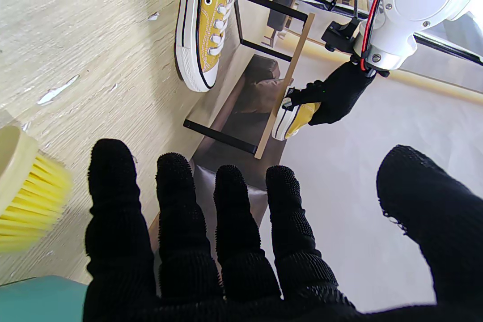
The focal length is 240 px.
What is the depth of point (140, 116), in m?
0.329
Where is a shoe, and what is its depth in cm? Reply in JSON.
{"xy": [204, 14], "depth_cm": 30.5}
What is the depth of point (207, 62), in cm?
36.3
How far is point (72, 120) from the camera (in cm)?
21.8
